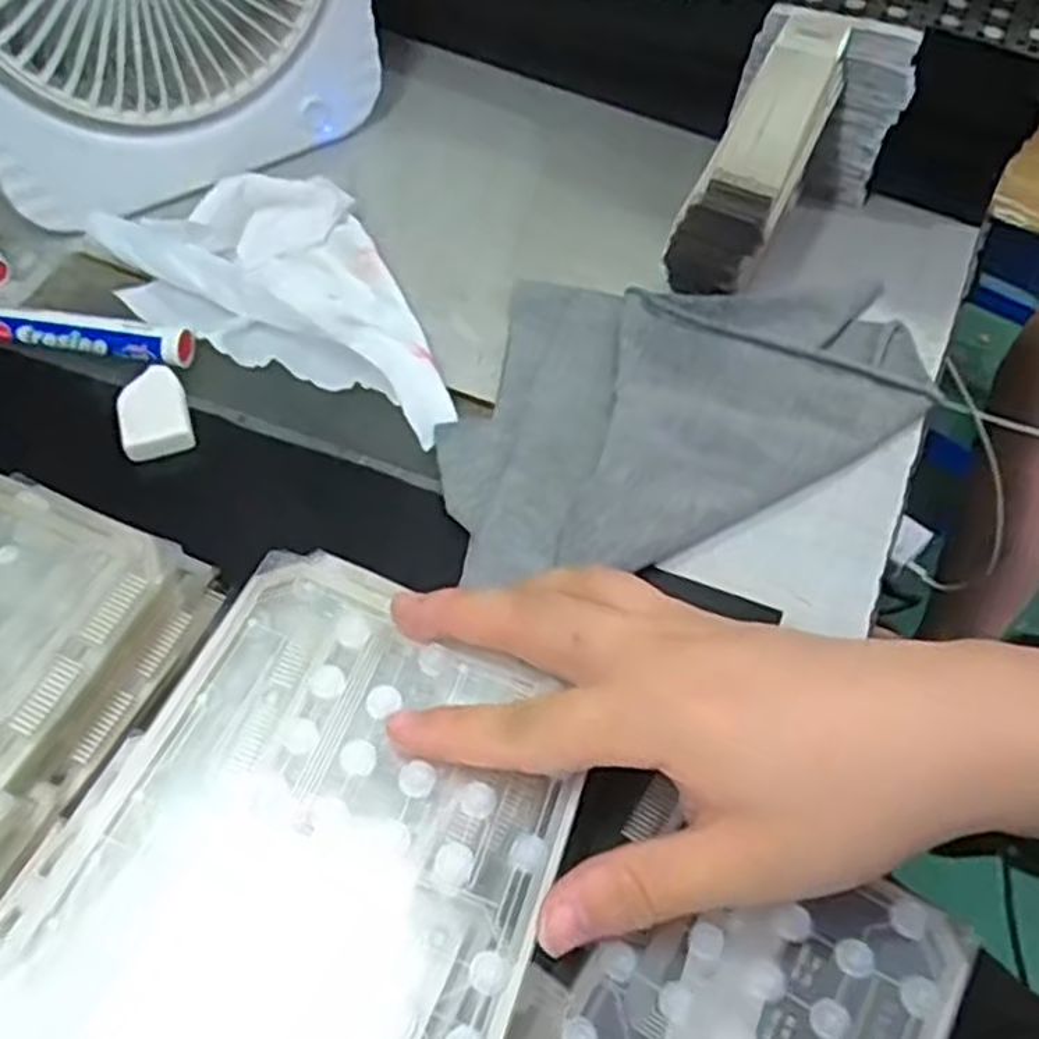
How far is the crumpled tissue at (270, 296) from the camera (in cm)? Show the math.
Edge pixels: (85, 231), (451, 400)
Real size ~ 17.8 cm
Apparent size = sqrt((451 - 85)**2 + (400 - 231)**2) = 403 px
Focal length ~ 950 px
Depth = focal length * real size / apparent size = 950 * 17.8 / 403 = 42.0 cm
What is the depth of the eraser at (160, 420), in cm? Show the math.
Edge pixels: (149, 365), (170, 456)
Real size ~ 3.8 cm
Apparent size = sqrt((170 - 149)**2 + (456 - 365)**2) = 93 px
Depth = focal length * real size / apparent size = 950 * 3.8 / 93 = 38.8 cm
